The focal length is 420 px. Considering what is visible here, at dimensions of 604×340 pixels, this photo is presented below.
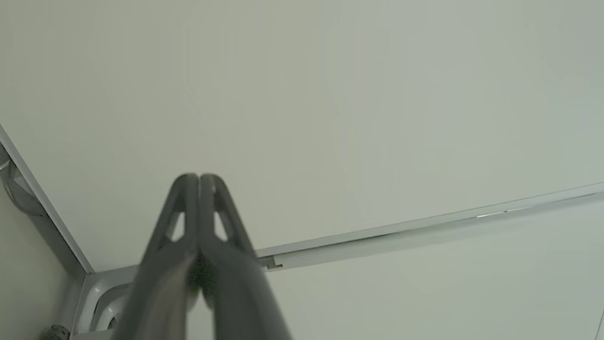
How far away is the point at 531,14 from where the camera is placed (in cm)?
70.6

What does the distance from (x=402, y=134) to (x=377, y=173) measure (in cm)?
9.1

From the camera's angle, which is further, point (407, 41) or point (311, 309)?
point (311, 309)

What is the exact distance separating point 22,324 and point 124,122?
0.444 meters

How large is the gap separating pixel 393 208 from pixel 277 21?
456mm

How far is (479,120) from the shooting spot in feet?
2.642

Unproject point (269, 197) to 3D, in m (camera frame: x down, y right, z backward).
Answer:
(0.054, -0.065, -0.839)

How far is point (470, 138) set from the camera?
0.827 meters

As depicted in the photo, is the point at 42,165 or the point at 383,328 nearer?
the point at 42,165

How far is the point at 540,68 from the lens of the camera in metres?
0.761

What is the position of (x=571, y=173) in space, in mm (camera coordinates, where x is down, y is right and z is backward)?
(5, 507, -905)

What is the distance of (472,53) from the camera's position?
72.9cm

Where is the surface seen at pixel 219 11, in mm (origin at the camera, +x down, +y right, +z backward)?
(-244, -124, -616)

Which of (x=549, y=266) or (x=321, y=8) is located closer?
(x=321, y=8)

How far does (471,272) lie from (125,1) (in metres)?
0.919

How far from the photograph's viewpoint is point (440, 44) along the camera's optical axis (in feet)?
2.334

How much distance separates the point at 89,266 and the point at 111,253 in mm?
74

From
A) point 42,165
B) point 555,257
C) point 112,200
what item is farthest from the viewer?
point 555,257

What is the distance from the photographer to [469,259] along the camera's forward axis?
100.5 centimetres

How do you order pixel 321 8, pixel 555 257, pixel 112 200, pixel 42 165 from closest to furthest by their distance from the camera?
pixel 321 8, pixel 42 165, pixel 112 200, pixel 555 257

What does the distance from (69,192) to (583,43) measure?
0.939 meters

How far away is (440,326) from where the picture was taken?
3.728 ft

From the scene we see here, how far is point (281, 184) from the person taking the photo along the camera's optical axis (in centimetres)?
82.6
